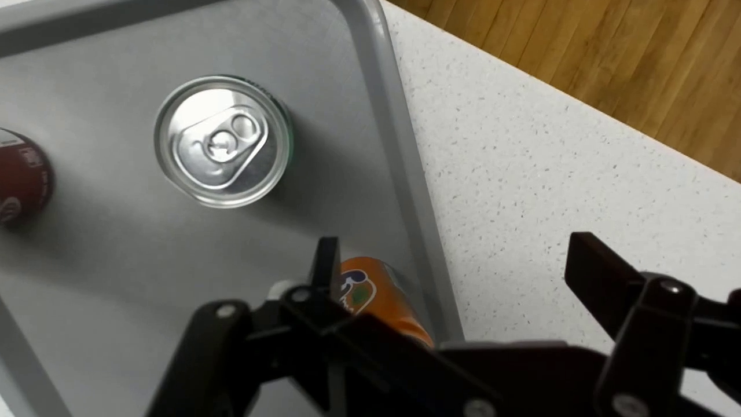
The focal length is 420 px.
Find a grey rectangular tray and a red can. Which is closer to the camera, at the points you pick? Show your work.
Grey rectangular tray: pixel (127, 255), depth ≈ 27.9 cm
Red can: pixel (24, 163), depth ≈ 23.5 cm
Comparison: 23.5 < 27.9
Answer: red can
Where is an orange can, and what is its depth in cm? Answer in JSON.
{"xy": [366, 291], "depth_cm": 25.1}
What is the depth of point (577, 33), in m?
1.19
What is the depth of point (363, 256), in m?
0.31
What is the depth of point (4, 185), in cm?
21.6
